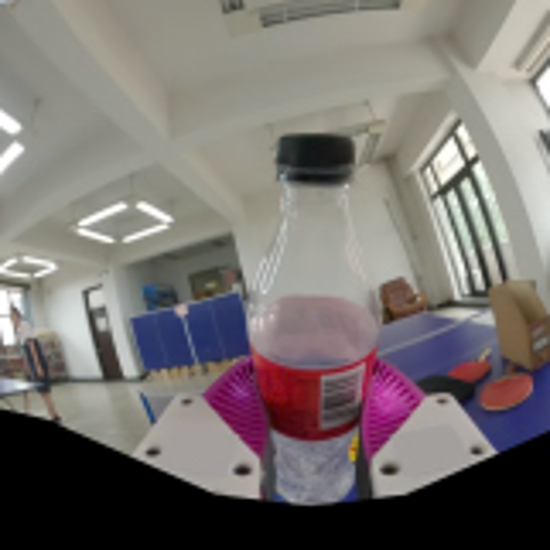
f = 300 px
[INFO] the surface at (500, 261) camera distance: 360 centimetres
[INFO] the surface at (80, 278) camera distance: 769 centimetres
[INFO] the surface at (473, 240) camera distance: 430 centimetres
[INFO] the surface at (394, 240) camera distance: 626 centimetres
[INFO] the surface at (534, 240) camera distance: 213 centimetres
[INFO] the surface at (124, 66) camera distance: 183 centimetres
